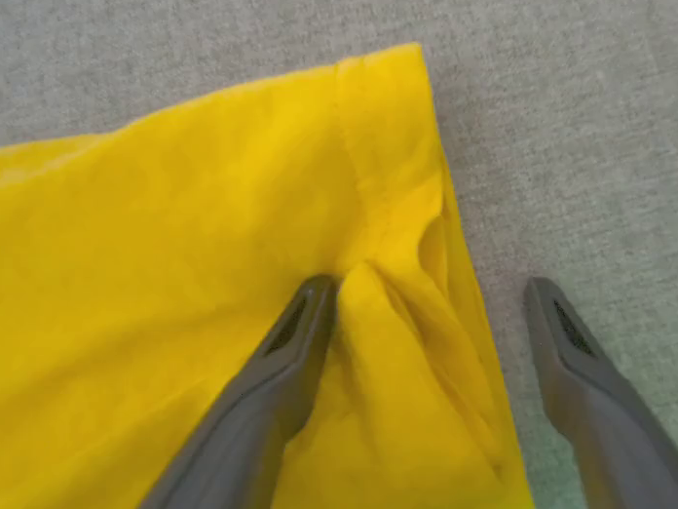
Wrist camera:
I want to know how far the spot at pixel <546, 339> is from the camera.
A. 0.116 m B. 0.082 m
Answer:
B.
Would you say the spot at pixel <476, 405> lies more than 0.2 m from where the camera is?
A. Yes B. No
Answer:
B.
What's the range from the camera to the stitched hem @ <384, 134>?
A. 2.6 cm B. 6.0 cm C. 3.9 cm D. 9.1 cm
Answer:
D.
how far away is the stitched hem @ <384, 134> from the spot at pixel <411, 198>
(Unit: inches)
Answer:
0.5 in
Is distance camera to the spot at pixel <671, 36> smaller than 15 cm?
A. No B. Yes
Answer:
B.
